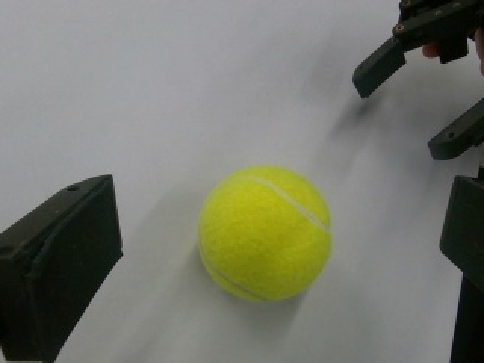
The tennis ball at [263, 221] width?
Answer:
5.9 centimeters
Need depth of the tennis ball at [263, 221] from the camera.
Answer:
13.6 centimeters
